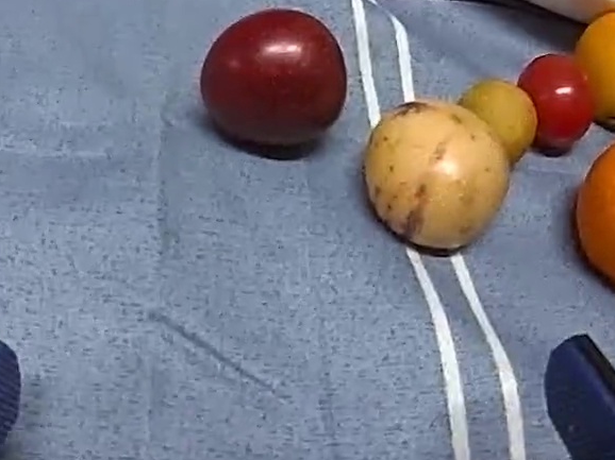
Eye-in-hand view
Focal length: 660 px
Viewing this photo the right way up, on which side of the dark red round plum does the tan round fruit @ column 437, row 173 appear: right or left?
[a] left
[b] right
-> [b]
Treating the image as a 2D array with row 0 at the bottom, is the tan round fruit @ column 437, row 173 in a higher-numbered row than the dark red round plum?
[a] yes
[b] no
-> [b]
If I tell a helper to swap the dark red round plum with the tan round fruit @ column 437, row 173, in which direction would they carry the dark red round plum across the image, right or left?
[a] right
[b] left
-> [a]
